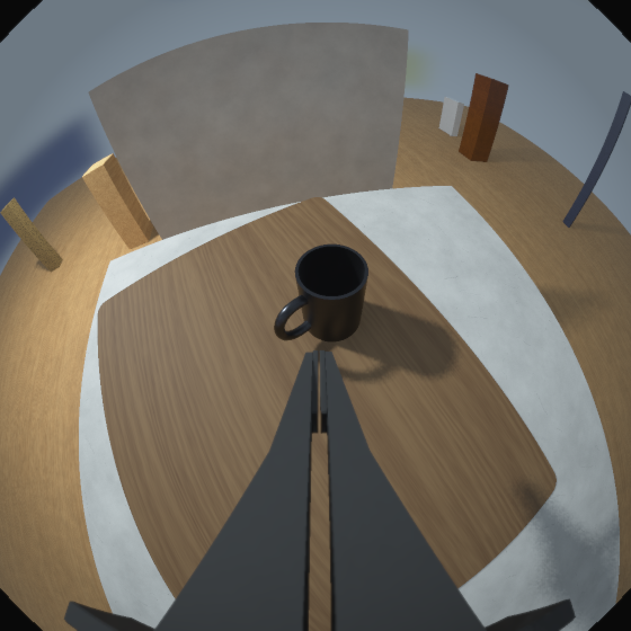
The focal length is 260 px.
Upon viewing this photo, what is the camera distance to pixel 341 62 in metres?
0.381

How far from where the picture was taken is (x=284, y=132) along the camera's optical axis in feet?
1.694

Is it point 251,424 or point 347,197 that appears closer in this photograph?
point 251,424

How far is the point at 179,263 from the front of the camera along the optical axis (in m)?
0.360

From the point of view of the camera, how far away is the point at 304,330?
0.263 metres

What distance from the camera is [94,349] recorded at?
0.291 meters

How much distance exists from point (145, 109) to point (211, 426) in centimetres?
64.2

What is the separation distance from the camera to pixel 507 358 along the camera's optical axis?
0.829 feet

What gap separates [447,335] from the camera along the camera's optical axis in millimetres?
273

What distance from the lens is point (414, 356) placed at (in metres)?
0.263

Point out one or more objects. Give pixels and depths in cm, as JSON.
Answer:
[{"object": "mug", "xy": [327, 280], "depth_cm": 28.6}]

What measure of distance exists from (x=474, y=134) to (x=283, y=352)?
2.643m

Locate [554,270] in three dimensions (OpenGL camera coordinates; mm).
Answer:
(1534, 285, -1141)

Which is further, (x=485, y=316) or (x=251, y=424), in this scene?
(x=485, y=316)

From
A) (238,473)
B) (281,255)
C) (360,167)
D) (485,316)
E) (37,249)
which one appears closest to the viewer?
(238,473)

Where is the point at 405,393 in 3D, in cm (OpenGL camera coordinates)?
(9.0, -7.9, -24.3)

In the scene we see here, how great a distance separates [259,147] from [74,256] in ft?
7.189

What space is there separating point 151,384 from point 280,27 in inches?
26.83
